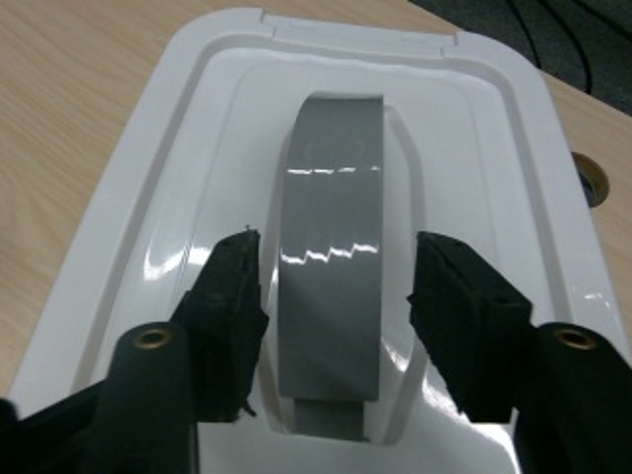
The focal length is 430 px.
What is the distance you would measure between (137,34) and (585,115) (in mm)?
380

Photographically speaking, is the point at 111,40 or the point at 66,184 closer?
the point at 66,184

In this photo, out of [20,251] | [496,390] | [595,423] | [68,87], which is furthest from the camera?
[68,87]

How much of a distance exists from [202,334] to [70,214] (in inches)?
10.81

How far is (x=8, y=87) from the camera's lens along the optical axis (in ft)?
1.085

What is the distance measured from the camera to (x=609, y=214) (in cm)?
32.4

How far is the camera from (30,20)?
357 millimetres

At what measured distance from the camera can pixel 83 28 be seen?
35.8 cm

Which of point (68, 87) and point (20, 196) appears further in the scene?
point (68, 87)

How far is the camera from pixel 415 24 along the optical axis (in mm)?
384

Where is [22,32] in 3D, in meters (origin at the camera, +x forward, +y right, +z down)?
(0.352, -0.248, -0.173)

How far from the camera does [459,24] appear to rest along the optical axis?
1218 mm

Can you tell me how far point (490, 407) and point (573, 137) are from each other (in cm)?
34.0

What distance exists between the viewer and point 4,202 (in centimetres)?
29.7

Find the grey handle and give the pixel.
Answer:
(332, 245)

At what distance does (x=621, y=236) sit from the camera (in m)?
0.318

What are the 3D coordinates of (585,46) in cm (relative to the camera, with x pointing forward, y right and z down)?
(121.0, 74.8, -53.0)
